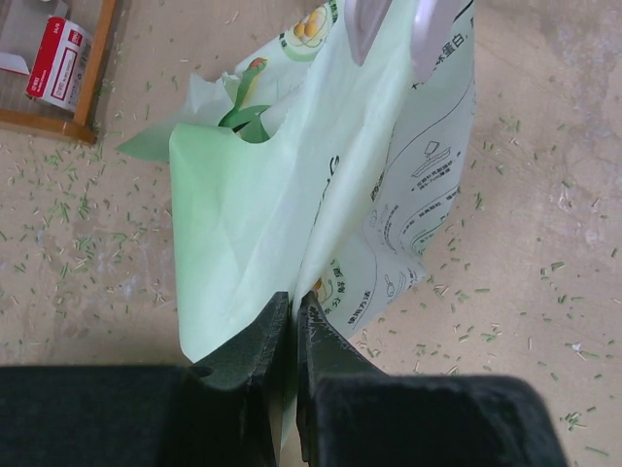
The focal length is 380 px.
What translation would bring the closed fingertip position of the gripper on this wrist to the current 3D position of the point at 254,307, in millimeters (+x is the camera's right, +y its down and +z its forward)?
(-17, 4, 6)

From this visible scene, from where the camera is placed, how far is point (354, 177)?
0.413ft

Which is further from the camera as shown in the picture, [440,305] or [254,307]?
[440,305]

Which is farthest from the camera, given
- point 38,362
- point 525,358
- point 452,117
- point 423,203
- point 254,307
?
point 38,362

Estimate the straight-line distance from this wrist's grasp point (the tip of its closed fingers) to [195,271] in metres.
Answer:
0.054

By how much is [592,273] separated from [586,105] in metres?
0.126

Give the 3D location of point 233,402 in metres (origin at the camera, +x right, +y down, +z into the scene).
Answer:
(-0.010, 0.020, 0.046)

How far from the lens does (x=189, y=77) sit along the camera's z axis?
0.332 metres

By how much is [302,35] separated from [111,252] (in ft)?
0.830

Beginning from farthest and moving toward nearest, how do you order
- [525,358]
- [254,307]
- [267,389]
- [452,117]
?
[525,358] > [452,117] > [254,307] > [267,389]

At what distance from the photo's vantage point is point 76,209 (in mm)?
345

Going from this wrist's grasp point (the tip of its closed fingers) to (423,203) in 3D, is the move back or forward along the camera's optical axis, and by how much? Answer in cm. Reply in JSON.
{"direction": "forward", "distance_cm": 7.4}

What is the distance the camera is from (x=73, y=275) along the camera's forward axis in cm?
34.3

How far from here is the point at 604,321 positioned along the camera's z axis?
0.900 ft

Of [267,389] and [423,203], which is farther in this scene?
[423,203]

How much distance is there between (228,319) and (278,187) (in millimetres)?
61

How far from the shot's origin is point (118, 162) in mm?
340

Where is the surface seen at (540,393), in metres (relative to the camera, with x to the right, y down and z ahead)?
(0.168, 0.117, 0.279)

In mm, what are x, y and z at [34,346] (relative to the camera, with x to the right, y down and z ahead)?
(-261, 102, 346)

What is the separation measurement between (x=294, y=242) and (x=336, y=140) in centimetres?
4.3

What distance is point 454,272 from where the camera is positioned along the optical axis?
29.2 centimetres

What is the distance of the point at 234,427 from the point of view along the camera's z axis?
0.051 m

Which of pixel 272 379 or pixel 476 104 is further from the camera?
pixel 476 104

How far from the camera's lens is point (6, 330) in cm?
35.2

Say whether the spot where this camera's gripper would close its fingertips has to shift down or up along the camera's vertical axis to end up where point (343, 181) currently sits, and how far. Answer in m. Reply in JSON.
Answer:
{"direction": "up", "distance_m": 0.043}

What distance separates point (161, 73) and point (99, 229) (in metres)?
0.151

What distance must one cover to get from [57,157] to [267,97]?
24.2 centimetres
